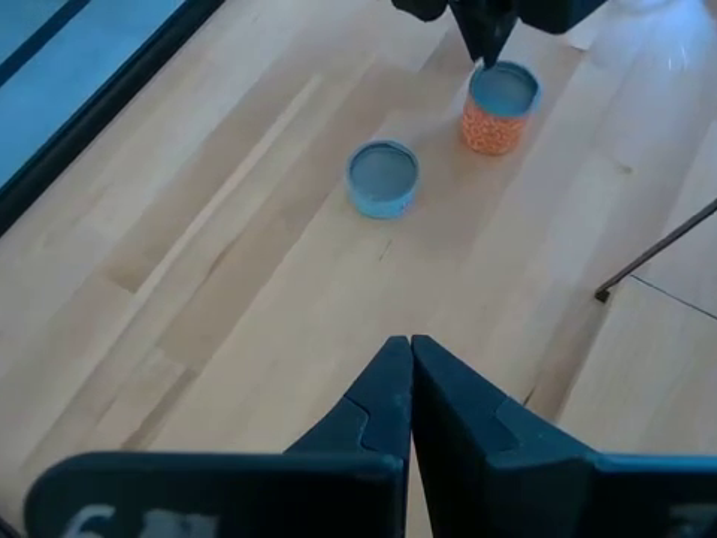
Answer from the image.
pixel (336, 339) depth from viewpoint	41.1 centimeters
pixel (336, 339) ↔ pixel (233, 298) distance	9.9 centimeters
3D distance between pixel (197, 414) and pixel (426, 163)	30.7 centimeters
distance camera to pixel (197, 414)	39.1 centimeters
